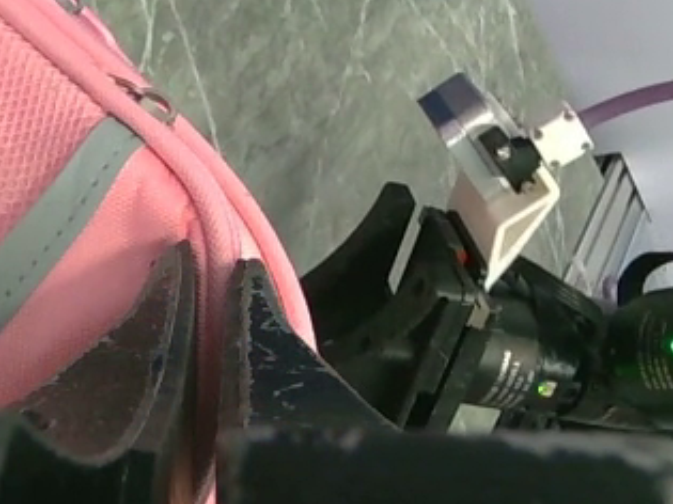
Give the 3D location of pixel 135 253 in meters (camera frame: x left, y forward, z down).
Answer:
(0.039, 0.158, 0.000)

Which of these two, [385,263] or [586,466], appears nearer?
[586,466]

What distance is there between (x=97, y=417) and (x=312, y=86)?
477 mm

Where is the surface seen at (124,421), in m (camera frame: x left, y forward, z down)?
(0.020, 0.077, 0.016)

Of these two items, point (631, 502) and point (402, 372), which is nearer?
point (631, 502)

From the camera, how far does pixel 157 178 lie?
0.16 meters

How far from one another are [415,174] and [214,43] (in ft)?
0.66

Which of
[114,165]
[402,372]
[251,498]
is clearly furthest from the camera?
[402,372]

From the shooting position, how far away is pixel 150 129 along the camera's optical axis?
163mm

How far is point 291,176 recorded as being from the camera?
0.52 m

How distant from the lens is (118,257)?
0.16 meters

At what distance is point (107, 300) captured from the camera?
0.511 feet

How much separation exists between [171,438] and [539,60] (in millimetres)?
766

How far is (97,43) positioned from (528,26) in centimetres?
66.8

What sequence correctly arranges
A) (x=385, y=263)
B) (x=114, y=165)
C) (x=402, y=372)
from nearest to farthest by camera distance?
(x=114, y=165) → (x=402, y=372) → (x=385, y=263)

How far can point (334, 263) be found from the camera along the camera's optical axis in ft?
1.28

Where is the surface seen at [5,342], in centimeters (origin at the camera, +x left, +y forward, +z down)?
(6.0, 14.9, 1.7)

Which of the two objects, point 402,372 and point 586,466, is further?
point 402,372

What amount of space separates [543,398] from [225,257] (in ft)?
0.85

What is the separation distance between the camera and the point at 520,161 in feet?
1.06

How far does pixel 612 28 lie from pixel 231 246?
74.2 cm

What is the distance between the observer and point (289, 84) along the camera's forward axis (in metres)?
0.52

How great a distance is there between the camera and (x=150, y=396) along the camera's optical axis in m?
0.09
